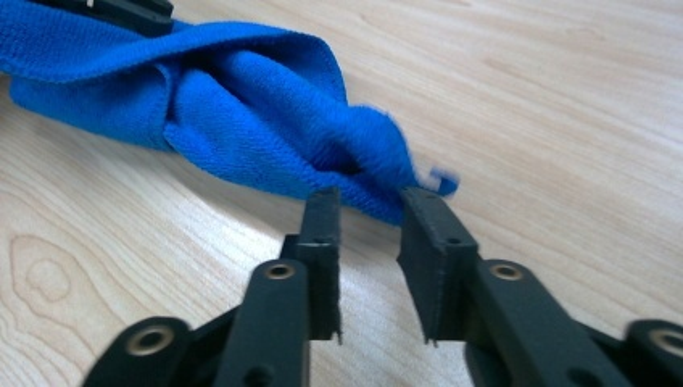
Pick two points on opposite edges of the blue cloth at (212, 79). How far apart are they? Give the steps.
Actual size ≈ 6.6 cm
Edges: (192, 162), (227, 23)
Size in the image = sqrt((227 - 192)^2 + (162 - 23)^2) = 143 px
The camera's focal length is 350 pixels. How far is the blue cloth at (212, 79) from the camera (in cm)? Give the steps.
Depth = focal length * actual size / size in the image = 350 * 6.6 / 143 = 16.2 cm
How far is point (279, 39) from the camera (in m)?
0.170
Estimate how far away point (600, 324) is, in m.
0.119
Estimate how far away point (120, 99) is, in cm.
17.2
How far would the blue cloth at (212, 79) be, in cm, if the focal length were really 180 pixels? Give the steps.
Depth = focal length * actual size / size in the image = 180 * 6.6 / 143 = 8.3 cm
